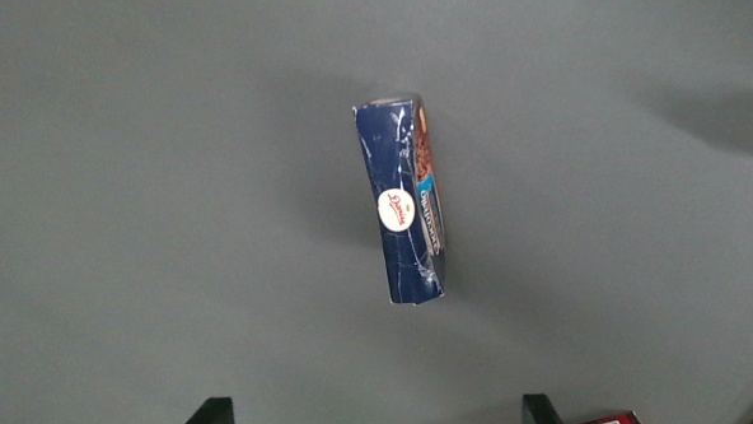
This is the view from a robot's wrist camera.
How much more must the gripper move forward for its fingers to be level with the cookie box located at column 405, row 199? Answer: approximately 7.1 inches
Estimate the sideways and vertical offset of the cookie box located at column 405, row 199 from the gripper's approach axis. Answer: 0.4 inches to the right, 2.0 inches up
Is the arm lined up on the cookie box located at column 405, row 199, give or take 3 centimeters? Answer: no
